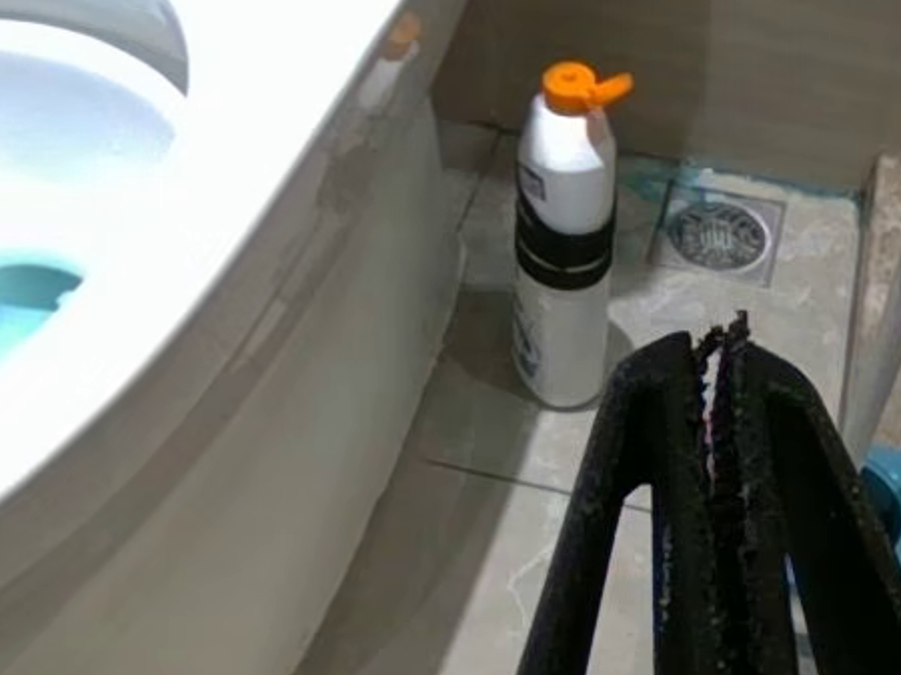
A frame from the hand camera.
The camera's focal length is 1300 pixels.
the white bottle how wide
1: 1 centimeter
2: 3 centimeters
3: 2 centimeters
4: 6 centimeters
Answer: 4
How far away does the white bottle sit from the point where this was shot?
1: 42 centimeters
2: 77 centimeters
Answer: 2
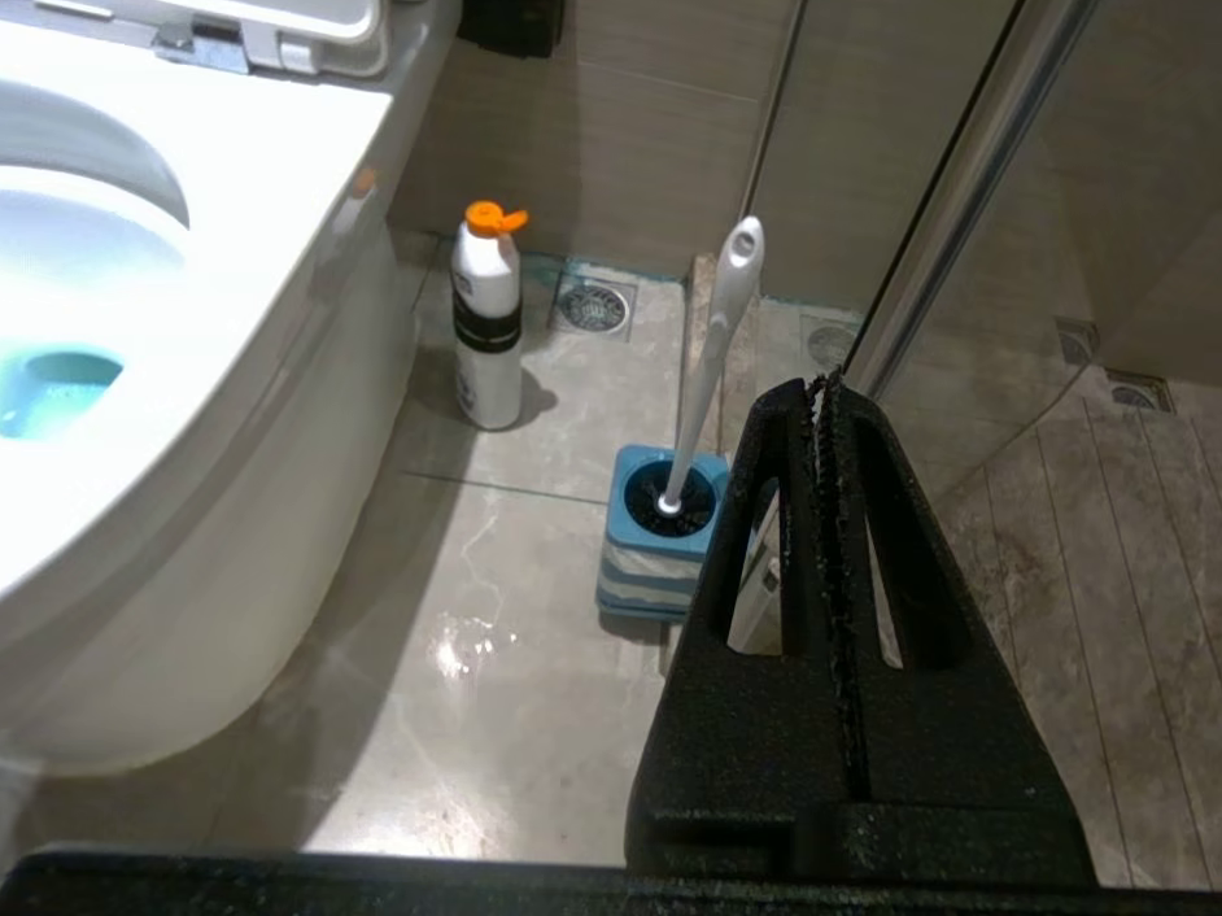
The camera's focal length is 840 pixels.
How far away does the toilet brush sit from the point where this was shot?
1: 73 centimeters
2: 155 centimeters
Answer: 1
